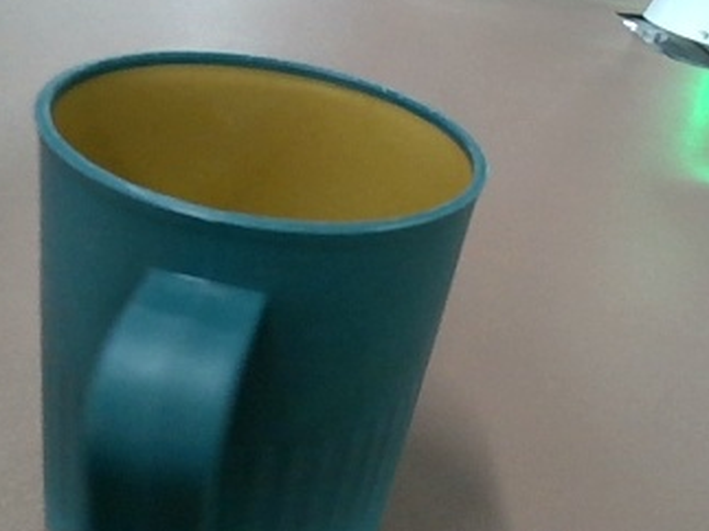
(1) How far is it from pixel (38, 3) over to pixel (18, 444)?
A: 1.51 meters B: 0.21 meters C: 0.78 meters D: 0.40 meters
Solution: D: 0.40 meters
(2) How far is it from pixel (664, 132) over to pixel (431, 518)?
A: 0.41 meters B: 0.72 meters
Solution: A: 0.41 meters
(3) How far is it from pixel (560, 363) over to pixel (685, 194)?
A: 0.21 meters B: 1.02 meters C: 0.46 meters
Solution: A: 0.21 meters
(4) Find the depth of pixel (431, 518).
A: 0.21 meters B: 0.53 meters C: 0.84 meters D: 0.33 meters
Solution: A: 0.21 meters
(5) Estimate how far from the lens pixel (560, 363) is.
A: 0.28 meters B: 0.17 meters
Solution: A: 0.28 meters
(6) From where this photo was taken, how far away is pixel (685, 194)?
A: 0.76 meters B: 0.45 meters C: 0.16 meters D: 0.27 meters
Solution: B: 0.45 meters
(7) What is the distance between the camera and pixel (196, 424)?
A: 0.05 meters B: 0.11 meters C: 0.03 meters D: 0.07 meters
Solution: B: 0.11 meters
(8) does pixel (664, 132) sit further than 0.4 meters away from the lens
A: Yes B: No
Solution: A: Yes
